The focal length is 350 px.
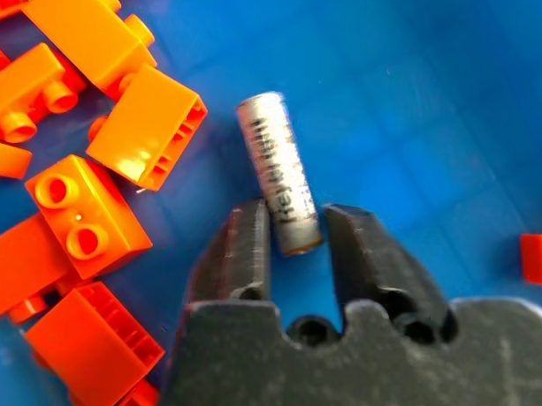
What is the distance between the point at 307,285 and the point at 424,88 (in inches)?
2.93

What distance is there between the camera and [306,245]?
0.337ft

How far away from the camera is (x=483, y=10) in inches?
4.51

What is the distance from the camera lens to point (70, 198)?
0.09 meters

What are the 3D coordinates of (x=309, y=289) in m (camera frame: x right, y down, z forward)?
(0.012, 0.027, 0.109)

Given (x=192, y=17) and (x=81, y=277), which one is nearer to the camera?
(x=81, y=277)

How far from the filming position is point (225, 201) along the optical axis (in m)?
0.11

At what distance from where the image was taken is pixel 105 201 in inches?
3.64

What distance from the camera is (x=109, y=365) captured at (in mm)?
90

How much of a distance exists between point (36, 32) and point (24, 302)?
0.08 meters

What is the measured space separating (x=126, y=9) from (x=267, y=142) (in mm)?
66

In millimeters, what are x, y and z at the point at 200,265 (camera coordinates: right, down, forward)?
(-16, 14, 77)

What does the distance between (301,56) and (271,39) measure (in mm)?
12

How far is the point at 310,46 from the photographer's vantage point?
0.373 ft

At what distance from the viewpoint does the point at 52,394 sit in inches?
4.09

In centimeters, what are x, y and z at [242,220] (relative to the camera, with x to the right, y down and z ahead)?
(-0.7, 0.5, 9.3)

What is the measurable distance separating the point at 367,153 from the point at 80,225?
0.09 m

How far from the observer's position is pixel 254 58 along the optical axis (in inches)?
4.45

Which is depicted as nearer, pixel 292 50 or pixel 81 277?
pixel 81 277

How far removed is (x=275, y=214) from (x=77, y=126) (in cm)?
6.7
